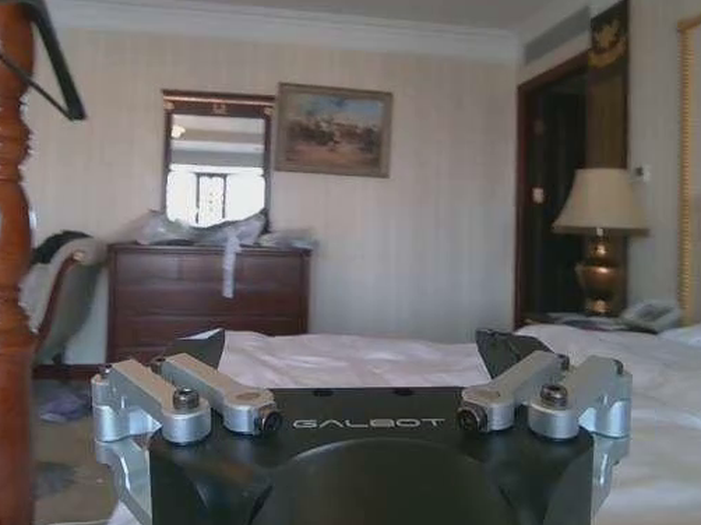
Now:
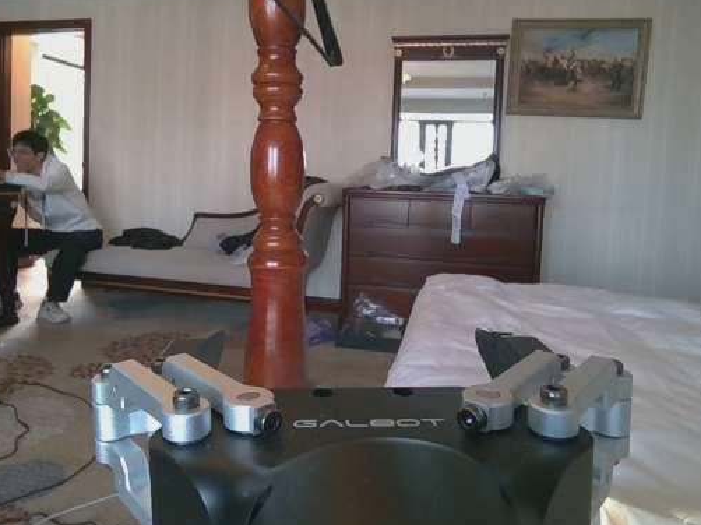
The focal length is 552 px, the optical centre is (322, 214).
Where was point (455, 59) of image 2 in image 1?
[225, 115]
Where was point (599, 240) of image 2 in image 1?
[359, 287]
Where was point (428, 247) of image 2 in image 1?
[199, 303]
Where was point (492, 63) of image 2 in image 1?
[260, 122]
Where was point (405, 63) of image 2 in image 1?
[175, 116]
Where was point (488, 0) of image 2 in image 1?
[255, 63]
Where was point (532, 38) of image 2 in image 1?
[296, 101]
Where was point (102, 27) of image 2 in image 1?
out of view
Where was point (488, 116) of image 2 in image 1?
[260, 170]
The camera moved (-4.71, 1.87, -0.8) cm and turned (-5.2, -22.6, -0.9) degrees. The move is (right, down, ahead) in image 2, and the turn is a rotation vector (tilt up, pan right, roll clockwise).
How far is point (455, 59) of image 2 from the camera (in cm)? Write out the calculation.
Match in image 1: (225, 115)
Lens distortion: small
Without the rotation = (225, 115) rotated by (5.2, 22.6, 0.9) degrees = (448, 61)
Parallax in x = 448 − 455 = -7 px, too small to triangulate
Estimated depth ≈ 360.8 cm
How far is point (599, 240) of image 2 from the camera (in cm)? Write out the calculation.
Match in image 1: (359, 287)
Lens distortion: small
Without the rotation = (359, 287) rotated by (5.2, 22.6, 0.9) degrees = (594, 244)
Parallax in x = 594 − 599 = -5 px, too small to triangulate
Estimated depth ≈ 350.6 cm
